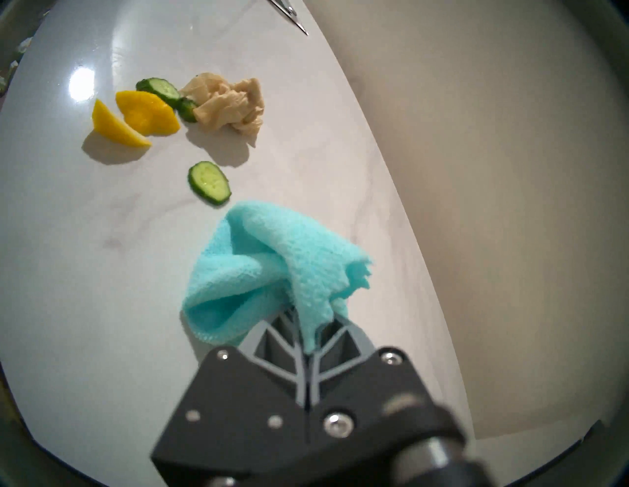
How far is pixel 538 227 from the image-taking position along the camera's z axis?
2.276ft

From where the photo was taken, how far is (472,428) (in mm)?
656

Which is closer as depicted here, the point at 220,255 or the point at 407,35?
the point at 220,255

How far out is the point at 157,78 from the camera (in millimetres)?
138

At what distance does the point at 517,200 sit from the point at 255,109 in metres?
0.92

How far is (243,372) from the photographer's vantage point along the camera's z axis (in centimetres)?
6.2

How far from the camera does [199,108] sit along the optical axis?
15.2cm

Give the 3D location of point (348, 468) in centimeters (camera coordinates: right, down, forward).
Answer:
(0.7, 4.3, 3.8)

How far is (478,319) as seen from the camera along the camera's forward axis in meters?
0.84

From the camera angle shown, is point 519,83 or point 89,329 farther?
point 519,83

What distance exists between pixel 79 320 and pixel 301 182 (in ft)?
0.73

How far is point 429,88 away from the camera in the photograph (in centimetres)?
80.1

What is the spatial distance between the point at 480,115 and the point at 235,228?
972 mm

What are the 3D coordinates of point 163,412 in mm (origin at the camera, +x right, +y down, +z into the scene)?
(-64, 75, 89)

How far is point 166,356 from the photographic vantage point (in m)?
0.10

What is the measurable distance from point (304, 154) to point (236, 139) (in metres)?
0.11

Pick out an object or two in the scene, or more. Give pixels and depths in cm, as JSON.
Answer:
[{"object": "turquoise cloth", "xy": [272, 264], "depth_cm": 10.6}, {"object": "beige paper wad", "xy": [231, 105], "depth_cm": 16.1}, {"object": "cucumber slice", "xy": [209, 183], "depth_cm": 15.3}]

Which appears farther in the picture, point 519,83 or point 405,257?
point 519,83
